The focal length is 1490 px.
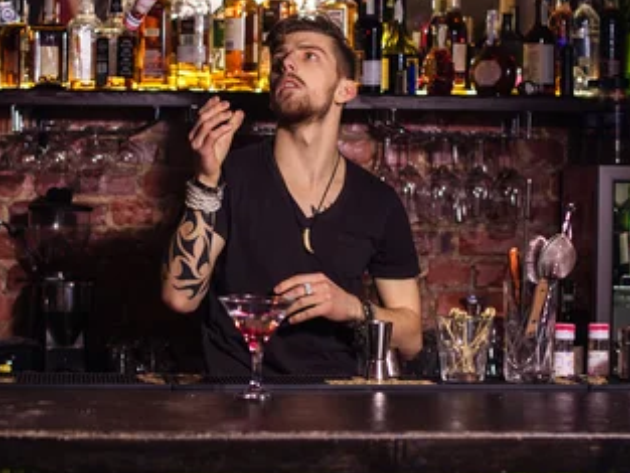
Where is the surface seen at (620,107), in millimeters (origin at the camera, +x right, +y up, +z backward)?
(858, 363, -4240)

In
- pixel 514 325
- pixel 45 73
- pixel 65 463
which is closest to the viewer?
pixel 65 463

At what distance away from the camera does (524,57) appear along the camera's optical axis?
426 cm

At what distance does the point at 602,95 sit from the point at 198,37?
3.81 feet

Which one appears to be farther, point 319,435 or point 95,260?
point 95,260

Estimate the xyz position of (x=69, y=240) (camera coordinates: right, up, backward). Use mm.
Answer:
(-696, -12, -4188)

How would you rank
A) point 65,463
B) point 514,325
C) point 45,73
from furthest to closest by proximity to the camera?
point 45,73, point 514,325, point 65,463

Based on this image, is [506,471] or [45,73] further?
[45,73]

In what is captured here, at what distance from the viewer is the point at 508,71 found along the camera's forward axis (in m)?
4.26

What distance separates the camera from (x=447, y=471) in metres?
2.16

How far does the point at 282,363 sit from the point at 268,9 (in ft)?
4.02

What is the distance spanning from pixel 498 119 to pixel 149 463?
2.58 metres

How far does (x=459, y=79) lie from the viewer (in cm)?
428

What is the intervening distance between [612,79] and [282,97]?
3.76 ft

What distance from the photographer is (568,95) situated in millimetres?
4216

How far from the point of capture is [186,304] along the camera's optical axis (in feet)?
11.2

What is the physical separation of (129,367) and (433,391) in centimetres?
146

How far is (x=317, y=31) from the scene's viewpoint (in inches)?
144

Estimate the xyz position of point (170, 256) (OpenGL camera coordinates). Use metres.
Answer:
(-0.33, -0.05, -3.38)

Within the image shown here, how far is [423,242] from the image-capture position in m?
4.45

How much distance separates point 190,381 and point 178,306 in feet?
2.34

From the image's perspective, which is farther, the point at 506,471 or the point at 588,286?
the point at 588,286

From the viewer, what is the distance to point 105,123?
14.1 ft
